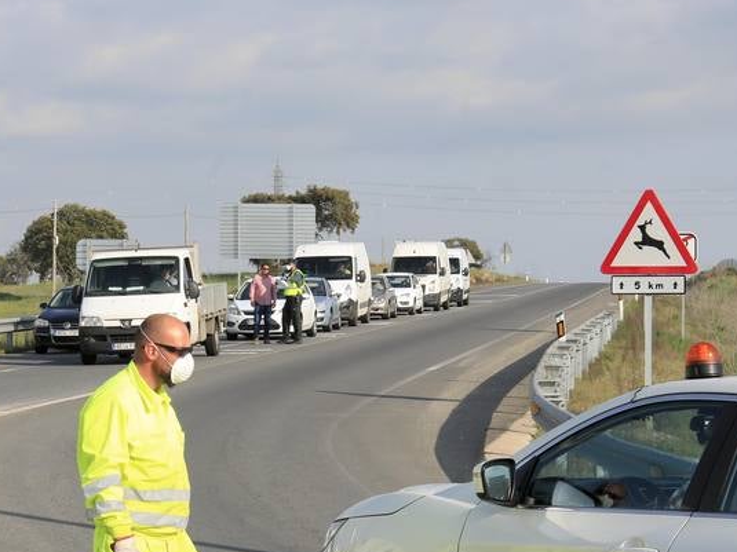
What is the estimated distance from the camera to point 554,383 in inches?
900

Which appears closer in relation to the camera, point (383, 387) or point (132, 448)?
point (132, 448)

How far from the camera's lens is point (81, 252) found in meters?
46.8

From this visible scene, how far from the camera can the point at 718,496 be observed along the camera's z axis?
625 centimetres

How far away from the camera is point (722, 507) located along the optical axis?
6218 millimetres

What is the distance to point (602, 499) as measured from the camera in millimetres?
6718

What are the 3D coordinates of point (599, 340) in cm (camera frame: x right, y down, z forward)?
(433, 122, 3569)

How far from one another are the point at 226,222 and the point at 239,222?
2.19 meters

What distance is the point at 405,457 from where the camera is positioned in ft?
67.3

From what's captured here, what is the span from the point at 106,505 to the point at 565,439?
1681 millimetres

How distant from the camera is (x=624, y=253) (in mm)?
16242

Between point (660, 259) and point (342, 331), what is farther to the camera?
point (342, 331)

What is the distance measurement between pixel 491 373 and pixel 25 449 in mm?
16576

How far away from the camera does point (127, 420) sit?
22.4 ft

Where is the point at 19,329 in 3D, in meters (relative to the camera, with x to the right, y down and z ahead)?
(-7.48, 1.15, 40.18)

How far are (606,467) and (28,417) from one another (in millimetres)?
17406

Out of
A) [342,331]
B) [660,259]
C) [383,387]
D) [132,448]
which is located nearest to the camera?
[132,448]

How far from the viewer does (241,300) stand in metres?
48.2

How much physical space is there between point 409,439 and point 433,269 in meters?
46.9

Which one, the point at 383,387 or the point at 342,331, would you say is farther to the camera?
the point at 342,331

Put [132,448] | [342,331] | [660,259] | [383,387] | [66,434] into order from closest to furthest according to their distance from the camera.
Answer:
[132,448] < [660,259] < [66,434] < [383,387] < [342,331]

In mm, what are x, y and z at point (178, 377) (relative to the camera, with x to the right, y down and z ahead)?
(-699, 374, 6905)

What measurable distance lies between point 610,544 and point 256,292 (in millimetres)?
38506
